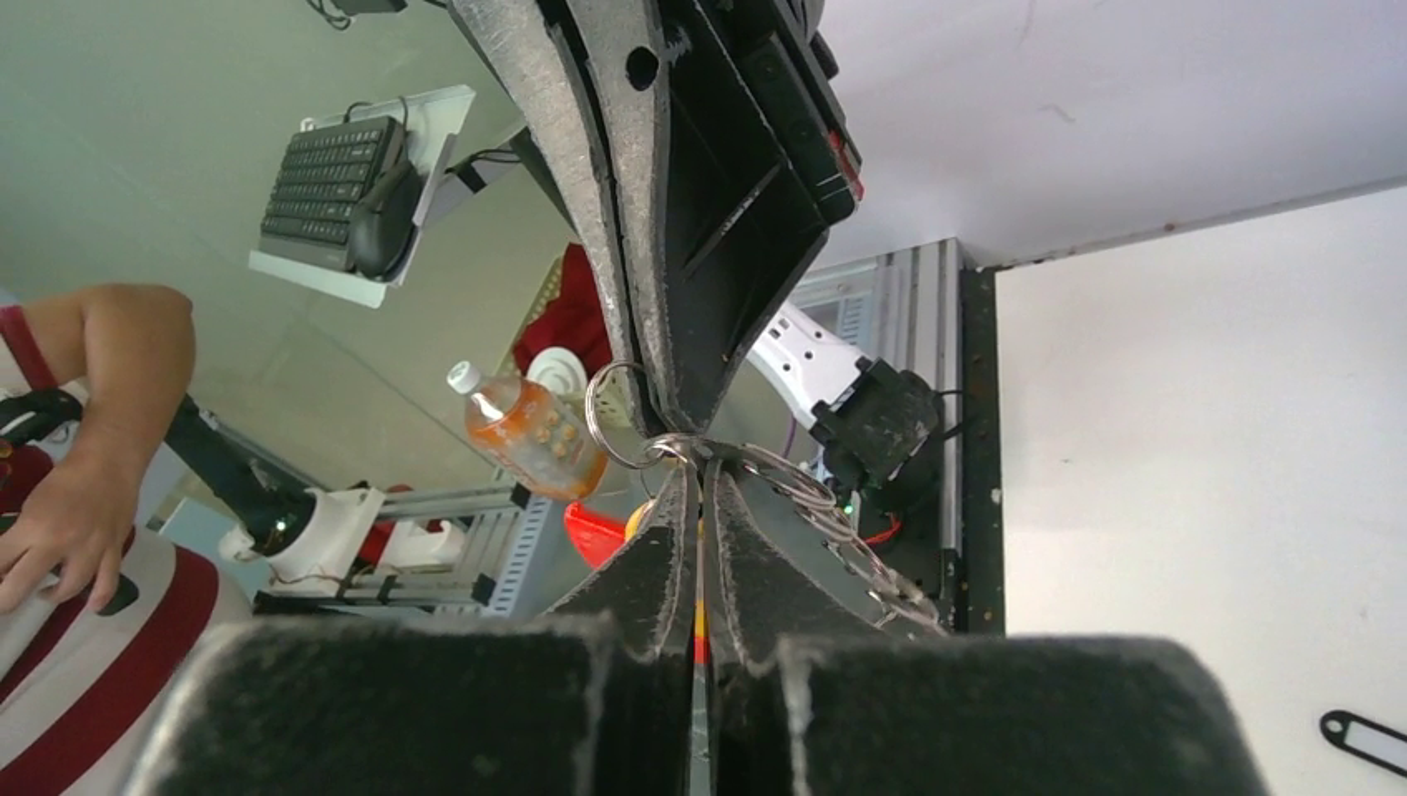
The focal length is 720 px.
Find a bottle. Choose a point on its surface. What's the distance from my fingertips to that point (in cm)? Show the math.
Where the fingertips would meet: at (701, 479), depth: about 14.9 cm
Bottle: at (525, 430), depth: about 72.4 cm
Forward = object depth - fingertip depth = 72.4 - 14.9 = 57.5 cm
Right of the fingertips: about -18.5 cm
Down from the fingertips: about 1.6 cm
Total distance = sqrt(forward^2 + right^2 + down^2) = sqrt(57.5^2 + (-18.5)^2 + 1.6^2) = 60.4 cm
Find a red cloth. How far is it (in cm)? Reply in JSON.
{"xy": [569, 327], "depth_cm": 93.0}
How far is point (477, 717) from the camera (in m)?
0.030
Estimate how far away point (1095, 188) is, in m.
0.695
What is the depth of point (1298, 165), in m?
0.631
